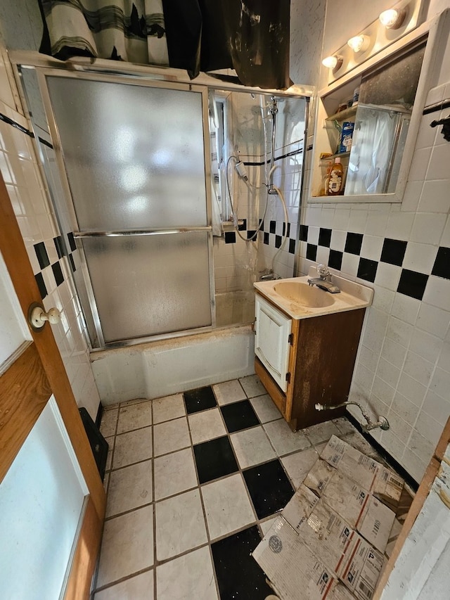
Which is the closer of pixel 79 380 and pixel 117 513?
pixel 117 513

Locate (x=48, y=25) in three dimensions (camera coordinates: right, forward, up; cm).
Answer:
(-75, 101, 116)

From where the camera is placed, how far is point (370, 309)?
4.06 ft

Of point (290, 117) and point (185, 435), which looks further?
point (290, 117)

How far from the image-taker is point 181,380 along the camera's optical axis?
5.57ft

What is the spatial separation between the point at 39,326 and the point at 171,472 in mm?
996

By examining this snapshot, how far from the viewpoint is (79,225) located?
4.25 ft

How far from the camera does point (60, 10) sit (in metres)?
0.99

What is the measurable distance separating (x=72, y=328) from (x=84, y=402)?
406mm

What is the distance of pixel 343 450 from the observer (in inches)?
51.3

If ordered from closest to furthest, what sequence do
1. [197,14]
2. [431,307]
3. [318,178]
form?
[431,307], [197,14], [318,178]

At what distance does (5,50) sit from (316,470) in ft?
7.69

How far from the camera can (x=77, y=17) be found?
1.01 m

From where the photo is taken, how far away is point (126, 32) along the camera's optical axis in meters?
1.15

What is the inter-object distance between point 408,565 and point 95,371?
1.58 meters

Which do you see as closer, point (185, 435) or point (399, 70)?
point (399, 70)

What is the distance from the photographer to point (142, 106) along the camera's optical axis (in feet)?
3.94

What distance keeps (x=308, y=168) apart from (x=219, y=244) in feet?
3.45

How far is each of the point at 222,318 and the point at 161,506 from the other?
113cm

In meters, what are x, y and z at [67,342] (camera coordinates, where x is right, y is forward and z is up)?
(-0.78, 1.18, -0.21)

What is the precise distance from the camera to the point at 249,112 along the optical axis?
2082 millimetres

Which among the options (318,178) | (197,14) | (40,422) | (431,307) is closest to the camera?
(40,422)

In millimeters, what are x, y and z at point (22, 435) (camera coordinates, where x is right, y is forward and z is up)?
(-505, 596, -336)
